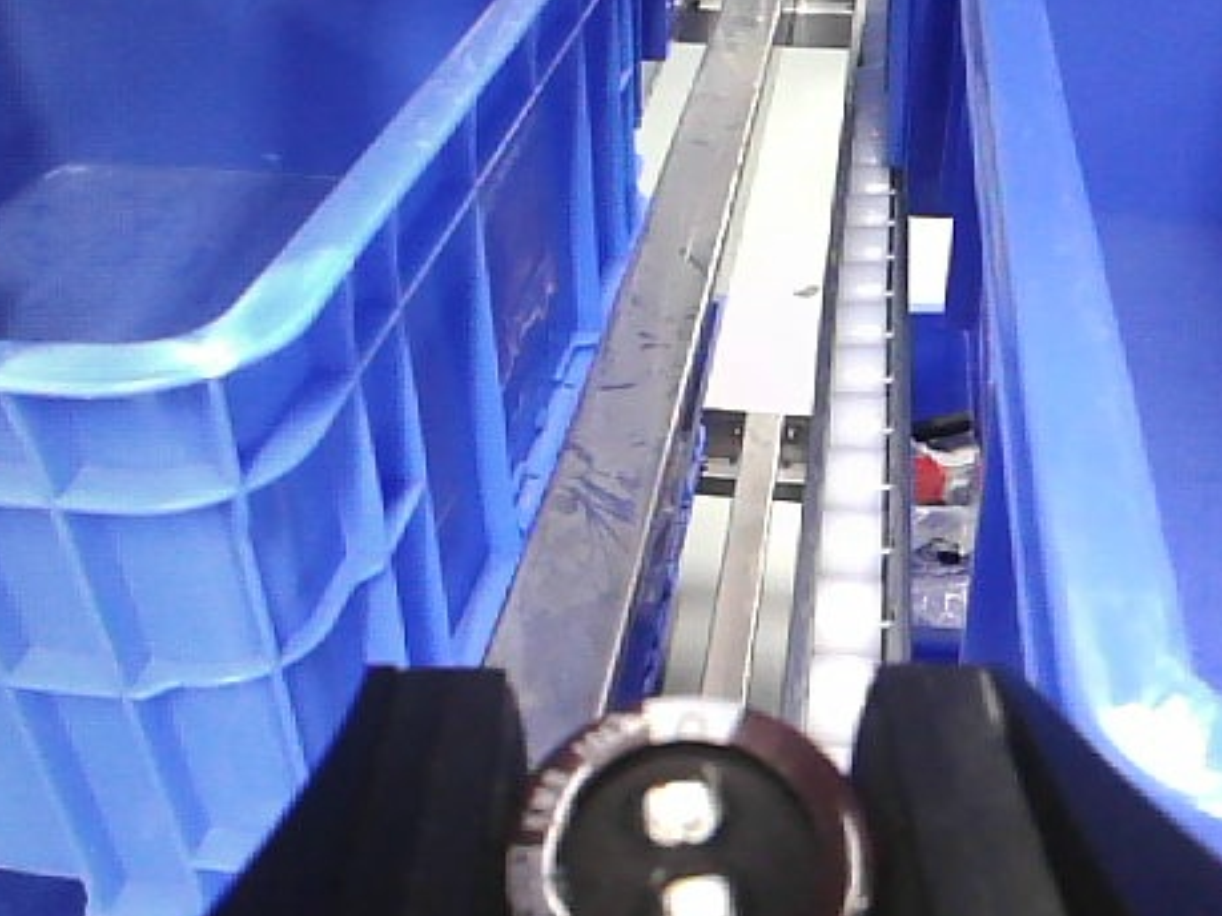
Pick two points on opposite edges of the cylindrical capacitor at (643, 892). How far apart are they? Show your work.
Physical size ~ 2.5 cm
Opposite edges: (509, 892), (869, 892)
Size in the image = 869 - 509 = 360 px
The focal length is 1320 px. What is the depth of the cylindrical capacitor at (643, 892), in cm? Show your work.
Depth = focal length * physical size / size in the image = 1320 * 2.5 / 360 = 9.2 cm
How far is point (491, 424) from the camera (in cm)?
38.6
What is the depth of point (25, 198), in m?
0.638
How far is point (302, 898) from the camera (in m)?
0.084
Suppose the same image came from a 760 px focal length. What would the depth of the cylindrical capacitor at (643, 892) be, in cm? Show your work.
Depth = focal length * physical size / size in the image = 760 * 2.5 / 360 = 5.3 cm
